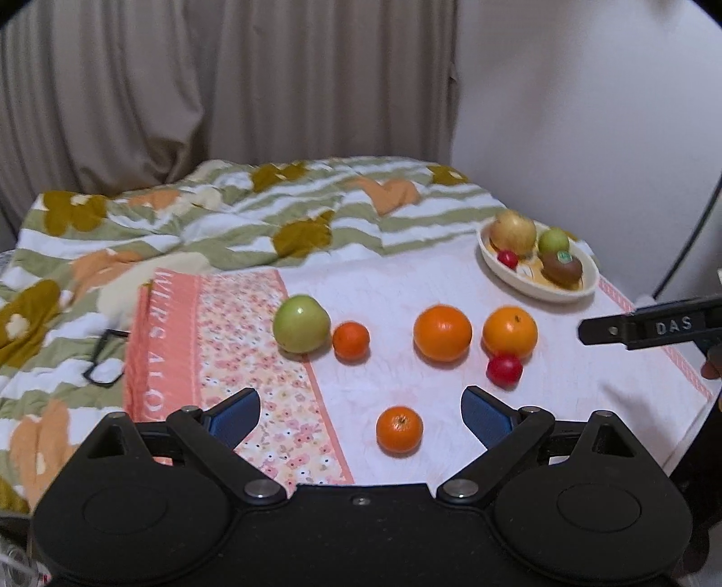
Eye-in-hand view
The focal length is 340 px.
Input: Need the farther of the green fruit at (553, 241) and the small red tomato at (505, 370) from the camera.
Output: The green fruit, by depth.
Input: Quick one: is the green apple at (302, 324) under 10 centimetres wide? Reply YES or NO.
Output: YES
Input: Please estimate how far the small red tomato at (505, 370) lies from the green fruit at (553, 241). (in cm) Roughly is fine.
Output: I get 27 centimetres.
